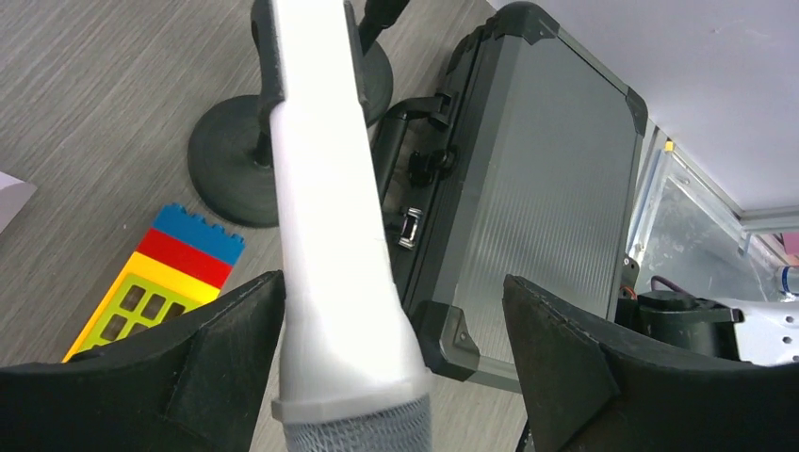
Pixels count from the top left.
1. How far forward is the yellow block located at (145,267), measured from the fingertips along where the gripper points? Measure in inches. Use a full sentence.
Looking down the gripper's axis, the fingertips are behind the yellow block located at (145,267) by 3.1 in.
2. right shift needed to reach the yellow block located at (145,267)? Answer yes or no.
No
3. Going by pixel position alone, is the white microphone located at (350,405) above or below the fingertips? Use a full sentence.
In the image, the white microphone located at (350,405) is below the fingertips.
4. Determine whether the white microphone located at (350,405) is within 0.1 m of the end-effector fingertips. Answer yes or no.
Yes
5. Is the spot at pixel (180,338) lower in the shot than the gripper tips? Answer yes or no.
Yes.
